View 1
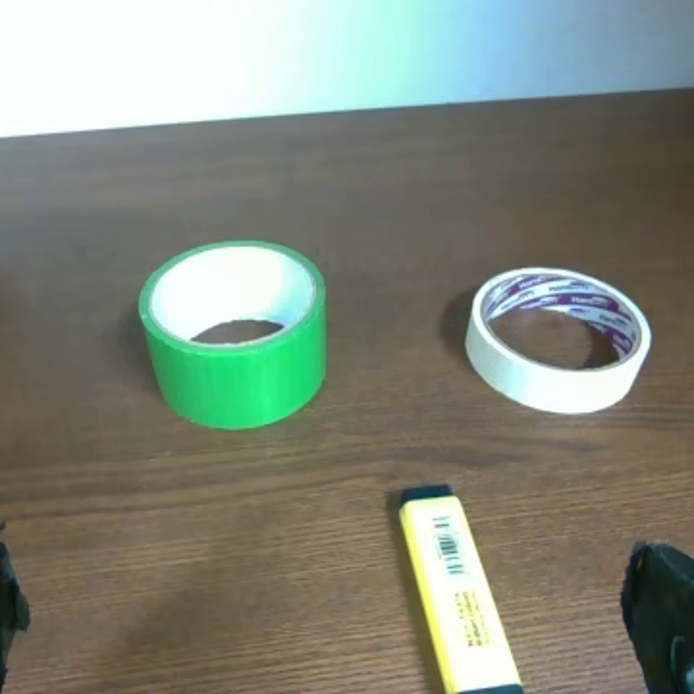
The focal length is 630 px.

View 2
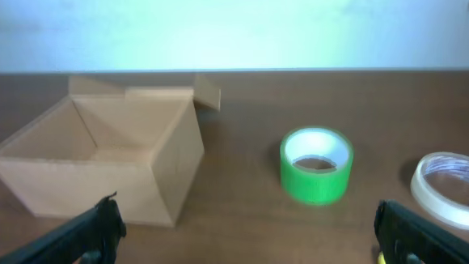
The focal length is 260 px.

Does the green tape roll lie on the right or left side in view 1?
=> left
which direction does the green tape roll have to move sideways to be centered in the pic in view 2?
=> left
